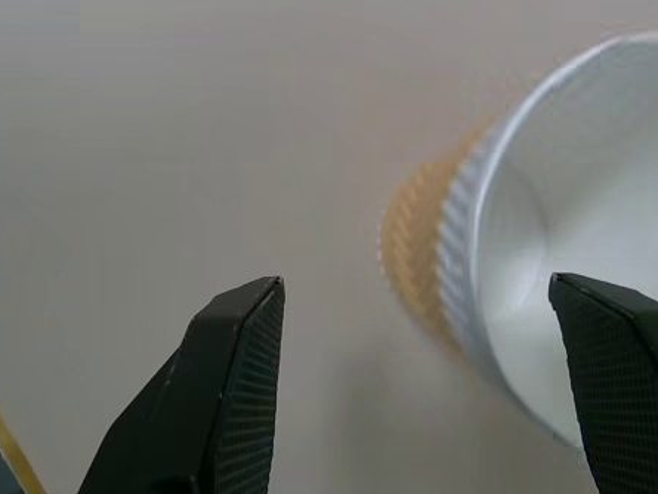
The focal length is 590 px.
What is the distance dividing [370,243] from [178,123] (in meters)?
0.067

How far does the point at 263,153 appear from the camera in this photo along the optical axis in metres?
0.176

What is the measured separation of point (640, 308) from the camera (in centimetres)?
7.8

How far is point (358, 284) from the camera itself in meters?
0.178

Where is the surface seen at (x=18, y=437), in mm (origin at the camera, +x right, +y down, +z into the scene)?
(-89, 55, 172)

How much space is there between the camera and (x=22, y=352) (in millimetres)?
169

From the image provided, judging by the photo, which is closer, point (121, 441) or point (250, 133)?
point (121, 441)

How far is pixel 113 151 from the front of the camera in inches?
6.69

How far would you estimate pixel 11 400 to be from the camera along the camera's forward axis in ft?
0.559

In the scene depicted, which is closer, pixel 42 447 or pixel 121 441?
pixel 121 441

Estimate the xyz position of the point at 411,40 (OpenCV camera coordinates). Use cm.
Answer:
(2.6, -6.5, 18.2)

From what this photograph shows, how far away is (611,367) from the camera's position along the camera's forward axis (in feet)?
0.259

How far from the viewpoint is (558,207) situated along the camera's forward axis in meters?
0.178

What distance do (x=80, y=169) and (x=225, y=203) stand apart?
0.042 metres

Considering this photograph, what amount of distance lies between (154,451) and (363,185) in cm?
12.7

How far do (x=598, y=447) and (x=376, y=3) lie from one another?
0.480ft

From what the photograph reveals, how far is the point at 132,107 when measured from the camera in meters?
0.170

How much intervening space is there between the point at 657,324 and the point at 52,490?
17.1 cm

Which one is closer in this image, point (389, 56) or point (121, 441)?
point (121, 441)

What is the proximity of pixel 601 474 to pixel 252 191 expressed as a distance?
0.403ft

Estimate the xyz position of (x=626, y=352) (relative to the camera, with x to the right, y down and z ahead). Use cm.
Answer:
(3.9, 1.4, 7.5)
